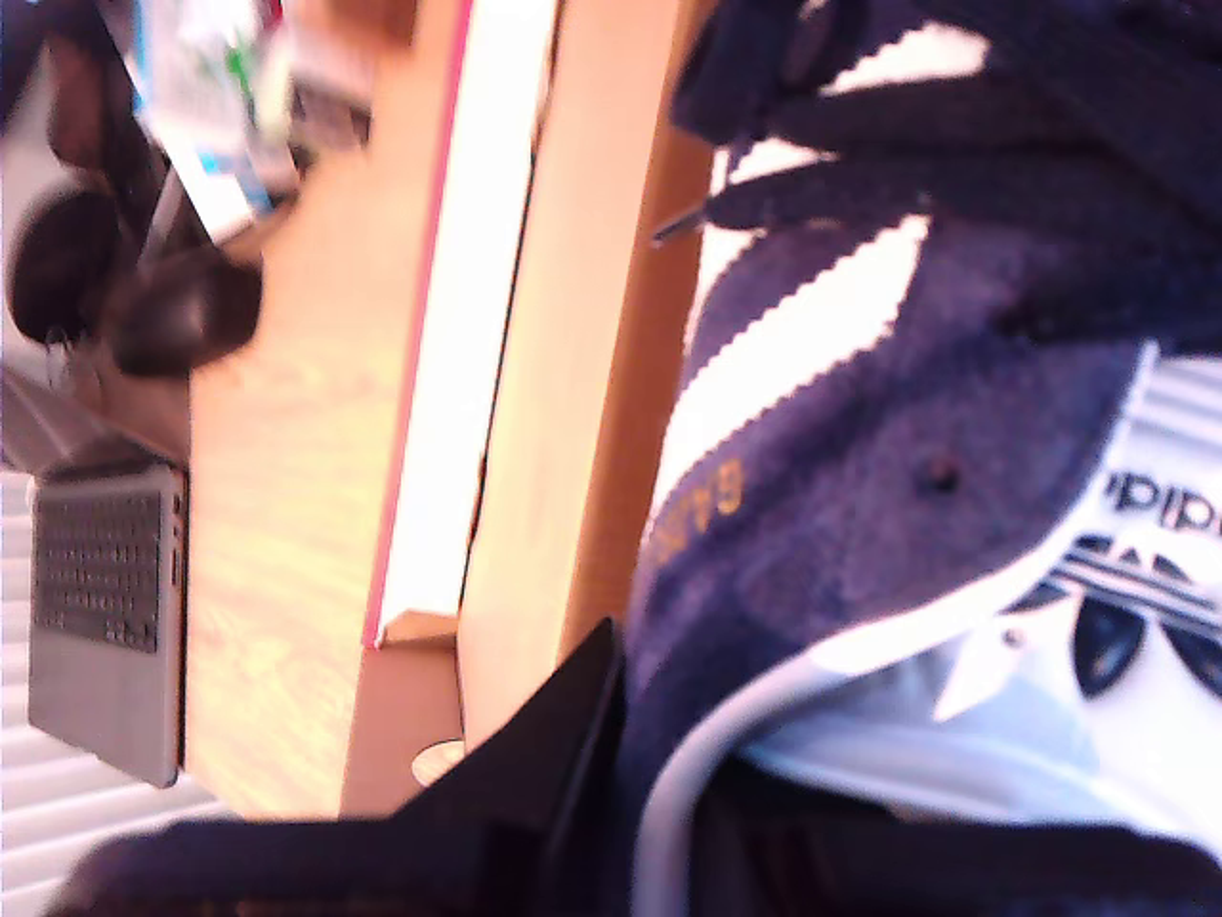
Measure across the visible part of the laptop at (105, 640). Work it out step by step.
Actual span ≈ 29.8 cm
Opposite edges: (91, 413), (114, 766)
Span in pixels = √((114 - 91)² + (766 - 413)²) = 354 px
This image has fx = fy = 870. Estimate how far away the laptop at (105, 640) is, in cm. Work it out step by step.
Distance = focal length · actual span / span in pixels = 870 · 29.8 / 354 = 73.2 cm
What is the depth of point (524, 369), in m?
0.352
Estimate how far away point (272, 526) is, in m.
0.559
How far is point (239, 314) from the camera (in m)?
0.588
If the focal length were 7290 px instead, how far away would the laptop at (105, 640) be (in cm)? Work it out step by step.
Distance = focal length · actual span / span in pixels = 7290 · 29.8 / 354 = 613.7 cm
